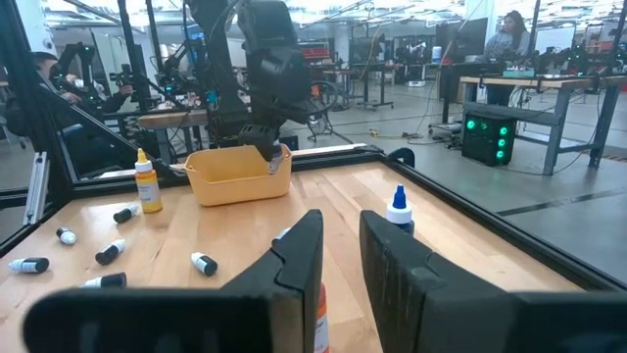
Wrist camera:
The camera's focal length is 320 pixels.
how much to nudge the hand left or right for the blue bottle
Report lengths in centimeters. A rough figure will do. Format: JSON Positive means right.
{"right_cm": 8}
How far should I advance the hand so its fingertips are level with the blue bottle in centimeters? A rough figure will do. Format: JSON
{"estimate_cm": 22}
